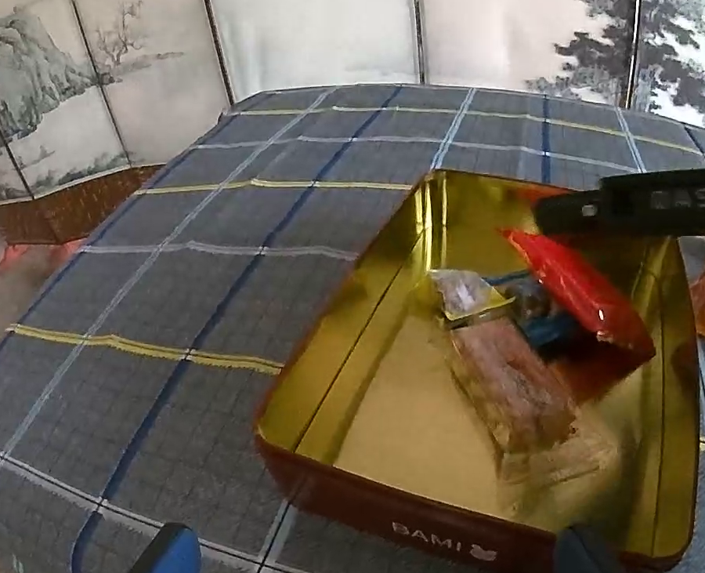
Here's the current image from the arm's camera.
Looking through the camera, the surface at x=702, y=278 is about 26 centimetres away.
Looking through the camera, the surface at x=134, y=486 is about 22 centimetres away.
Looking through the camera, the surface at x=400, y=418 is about 24 centimetres away.
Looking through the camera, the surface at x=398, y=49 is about 110 centimetres away.
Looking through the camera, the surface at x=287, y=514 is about 20 centimetres away.
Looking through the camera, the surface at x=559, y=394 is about 21 centimetres away.
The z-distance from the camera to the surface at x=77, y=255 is 43 centimetres.
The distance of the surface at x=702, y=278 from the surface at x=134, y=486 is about 37 centimetres.
